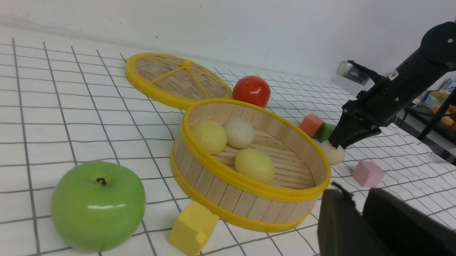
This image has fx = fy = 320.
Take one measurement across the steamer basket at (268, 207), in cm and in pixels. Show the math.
Actual size: about 20.1 cm
Edge pixels: (182, 121), (312, 208)
Size in pixels = sqrt((312 - 182)^2 + (208 - 121)^2) = 156 px
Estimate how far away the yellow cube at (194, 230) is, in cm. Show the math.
Actual size: about 3.9 cm
Edge pixels: (177, 219), (208, 239)
Size in pixels = sqrt((208 - 177)^2 + (239 - 219)^2) = 37 px
Depth = focal length * actual size / size in pixels = 320 * 3.9 / 37 = 33.7 cm
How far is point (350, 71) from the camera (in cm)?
55.9
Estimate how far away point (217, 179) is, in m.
0.368
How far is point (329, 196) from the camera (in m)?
0.108
